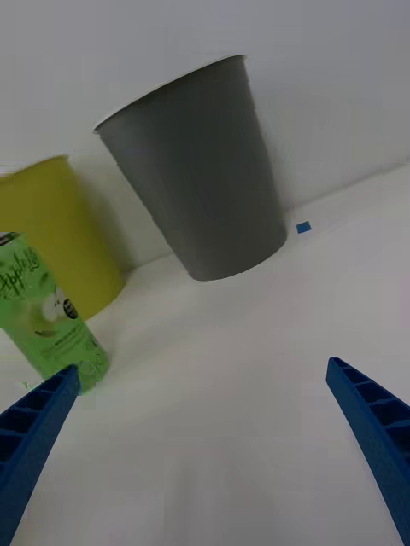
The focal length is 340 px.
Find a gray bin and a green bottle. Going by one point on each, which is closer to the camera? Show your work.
Gray bin: at (201, 159), depth ~ 36.7 cm
Green bottle: at (32, 308), depth ~ 29.8 cm
Compare the depths: 29.8 < 36.7
Closer to the camera: green bottle
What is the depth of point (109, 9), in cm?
46.8
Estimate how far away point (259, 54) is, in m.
0.474
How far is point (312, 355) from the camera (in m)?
0.251
